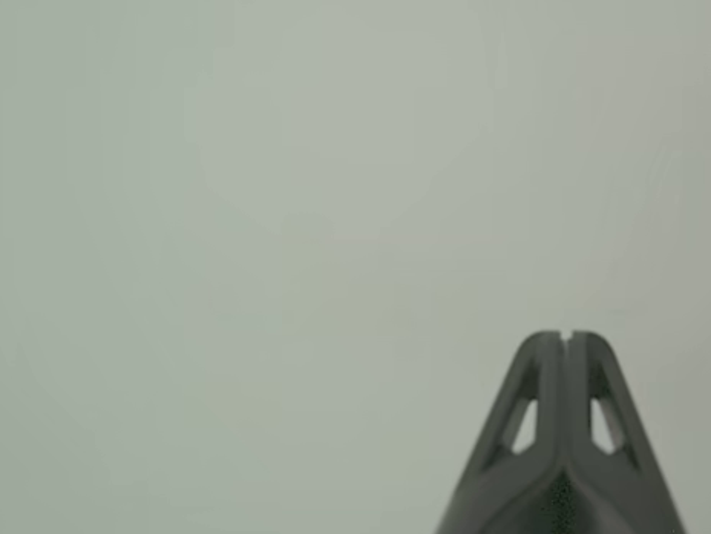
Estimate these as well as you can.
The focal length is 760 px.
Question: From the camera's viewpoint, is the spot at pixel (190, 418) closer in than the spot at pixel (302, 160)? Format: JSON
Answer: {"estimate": false}

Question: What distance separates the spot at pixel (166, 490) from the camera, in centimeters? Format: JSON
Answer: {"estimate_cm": 92.6}

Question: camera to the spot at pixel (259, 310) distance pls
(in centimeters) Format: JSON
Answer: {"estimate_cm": 78.1}

